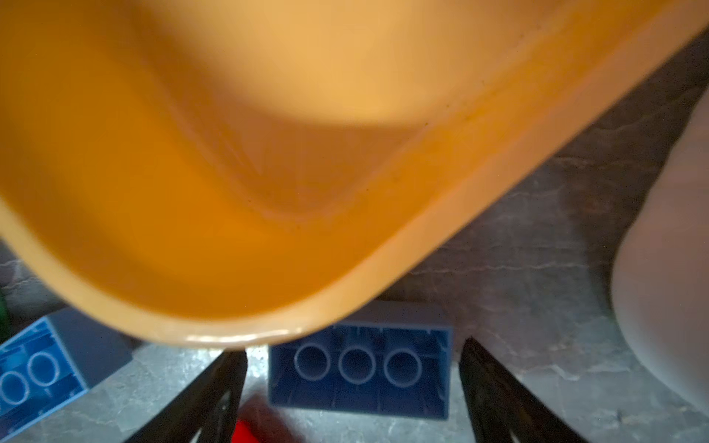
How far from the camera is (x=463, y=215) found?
0.039m

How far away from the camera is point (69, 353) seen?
0.096 meters

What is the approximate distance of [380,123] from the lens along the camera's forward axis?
0.101 m

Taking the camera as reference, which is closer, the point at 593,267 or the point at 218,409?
the point at 218,409

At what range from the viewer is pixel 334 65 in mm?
100

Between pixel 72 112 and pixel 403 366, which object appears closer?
pixel 72 112

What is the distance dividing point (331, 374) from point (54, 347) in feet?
0.361

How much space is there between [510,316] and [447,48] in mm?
106

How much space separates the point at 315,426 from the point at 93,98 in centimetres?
14.5

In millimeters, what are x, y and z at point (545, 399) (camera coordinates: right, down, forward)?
(84, 74, 106)

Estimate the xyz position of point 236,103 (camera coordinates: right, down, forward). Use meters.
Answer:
(-0.047, -0.043, 0.103)

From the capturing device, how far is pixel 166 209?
0.071 metres

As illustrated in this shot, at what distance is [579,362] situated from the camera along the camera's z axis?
104mm

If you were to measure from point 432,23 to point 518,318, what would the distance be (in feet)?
0.387

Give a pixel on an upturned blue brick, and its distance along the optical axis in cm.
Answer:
[358, 373], 9.1 cm

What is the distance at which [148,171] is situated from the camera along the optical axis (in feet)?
0.250

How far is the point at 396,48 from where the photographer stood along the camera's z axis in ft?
0.322
